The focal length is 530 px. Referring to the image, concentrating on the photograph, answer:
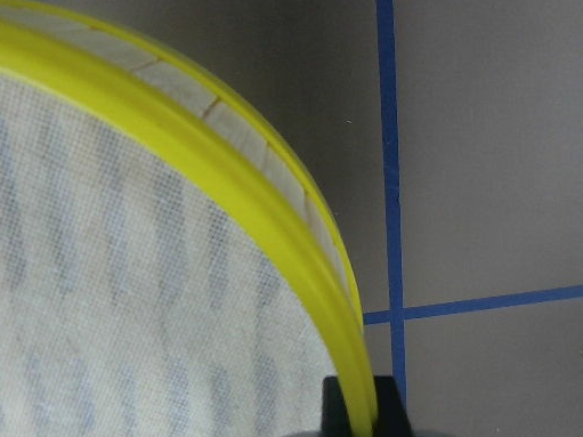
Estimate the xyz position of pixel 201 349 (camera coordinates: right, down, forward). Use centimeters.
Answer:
(-3.1, 4.6, 18.6)

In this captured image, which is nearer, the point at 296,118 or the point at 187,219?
the point at 187,219

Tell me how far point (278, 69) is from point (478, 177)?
15.0cm

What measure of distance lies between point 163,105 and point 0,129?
69 millimetres

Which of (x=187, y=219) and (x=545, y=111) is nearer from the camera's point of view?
(x=187, y=219)

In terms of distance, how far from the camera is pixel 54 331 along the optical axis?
0.624 ft

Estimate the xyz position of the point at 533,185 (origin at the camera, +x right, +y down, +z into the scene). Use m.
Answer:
(0.164, -0.022, 0.350)

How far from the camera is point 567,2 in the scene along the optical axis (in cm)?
30.7

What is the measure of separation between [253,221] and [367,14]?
233mm

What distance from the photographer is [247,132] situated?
5.72 inches

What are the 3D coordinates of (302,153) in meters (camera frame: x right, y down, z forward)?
(0.007, -0.042, 0.340)

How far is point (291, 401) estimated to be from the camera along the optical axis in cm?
17.9

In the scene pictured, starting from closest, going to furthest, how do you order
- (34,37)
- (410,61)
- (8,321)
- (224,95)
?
1. (34,37)
2. (224,95)
3. (8,321)
4. (410,61)

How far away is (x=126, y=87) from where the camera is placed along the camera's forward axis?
0.113 metres

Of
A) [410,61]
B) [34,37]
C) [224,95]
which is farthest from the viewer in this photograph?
[410,61]

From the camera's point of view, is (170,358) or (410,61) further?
(410,61)

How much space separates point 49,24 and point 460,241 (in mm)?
302

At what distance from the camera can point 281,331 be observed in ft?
0.556

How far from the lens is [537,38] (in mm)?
315

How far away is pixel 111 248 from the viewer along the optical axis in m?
0.173

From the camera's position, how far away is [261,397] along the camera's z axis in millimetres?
185

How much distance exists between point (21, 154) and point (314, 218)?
0.292ft

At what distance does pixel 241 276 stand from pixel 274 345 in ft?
0.086
